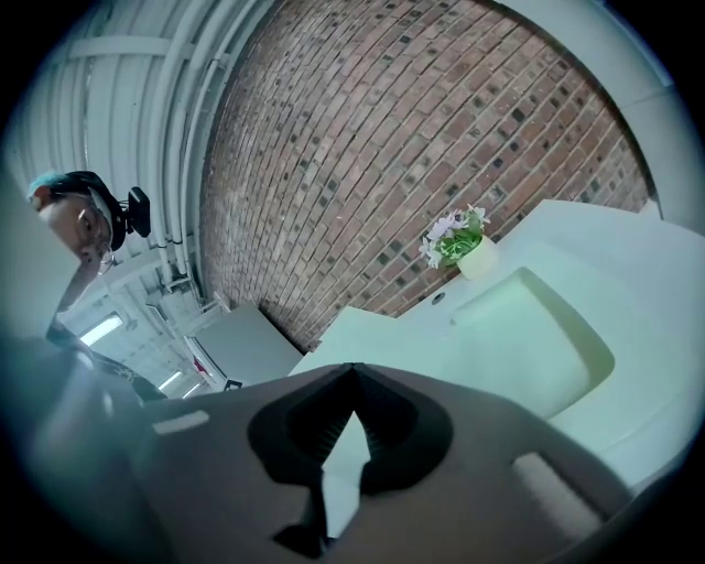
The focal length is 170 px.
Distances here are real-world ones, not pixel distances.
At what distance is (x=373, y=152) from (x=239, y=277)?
4.433ft

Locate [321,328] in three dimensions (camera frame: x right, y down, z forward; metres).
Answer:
(-0.201, 0.309, 1.038)

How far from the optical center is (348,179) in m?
0.576

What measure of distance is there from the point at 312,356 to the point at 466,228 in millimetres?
481

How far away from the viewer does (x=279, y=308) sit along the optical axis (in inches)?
45.79

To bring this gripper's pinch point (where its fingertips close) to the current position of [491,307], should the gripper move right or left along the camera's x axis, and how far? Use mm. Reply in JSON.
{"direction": "right", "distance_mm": 297}

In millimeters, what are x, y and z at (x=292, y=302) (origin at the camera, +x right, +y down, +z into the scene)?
(-392, 142, 1050)

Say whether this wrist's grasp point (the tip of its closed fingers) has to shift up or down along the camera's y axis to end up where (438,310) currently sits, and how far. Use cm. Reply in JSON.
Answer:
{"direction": "down", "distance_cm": 3.7}

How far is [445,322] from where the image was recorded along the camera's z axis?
15.63 inches

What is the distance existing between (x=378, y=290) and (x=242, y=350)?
956mm

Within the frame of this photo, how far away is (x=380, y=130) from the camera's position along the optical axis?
0.451 metres

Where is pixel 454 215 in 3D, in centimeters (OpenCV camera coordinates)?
(29.7, -19.1, 42.3)

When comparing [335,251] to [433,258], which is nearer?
[433,258]

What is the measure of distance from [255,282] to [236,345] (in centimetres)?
47.8

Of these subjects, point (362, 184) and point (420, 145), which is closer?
point (420, 145)

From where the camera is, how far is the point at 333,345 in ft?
1.077

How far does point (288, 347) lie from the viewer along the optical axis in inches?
45.11

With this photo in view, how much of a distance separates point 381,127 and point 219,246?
150.8cm

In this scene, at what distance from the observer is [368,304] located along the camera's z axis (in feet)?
2.593

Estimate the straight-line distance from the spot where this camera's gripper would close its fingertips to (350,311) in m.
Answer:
0.336

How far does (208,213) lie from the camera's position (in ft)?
3.696

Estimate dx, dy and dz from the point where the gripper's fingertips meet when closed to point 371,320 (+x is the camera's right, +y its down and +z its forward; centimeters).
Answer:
(5.6, 4.6, 30.7)

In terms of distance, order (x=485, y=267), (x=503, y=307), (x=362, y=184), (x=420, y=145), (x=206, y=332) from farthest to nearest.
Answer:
(x=206, y=332) → (x=362, y=184) → (x=420, y=145) → (x=485, y=267) → (x=503, y=307)

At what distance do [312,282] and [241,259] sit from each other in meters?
0.690

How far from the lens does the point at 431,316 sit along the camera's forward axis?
0.482 metres

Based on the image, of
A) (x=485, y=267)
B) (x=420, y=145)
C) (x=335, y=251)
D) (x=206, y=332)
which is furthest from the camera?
(x=206, y=332)
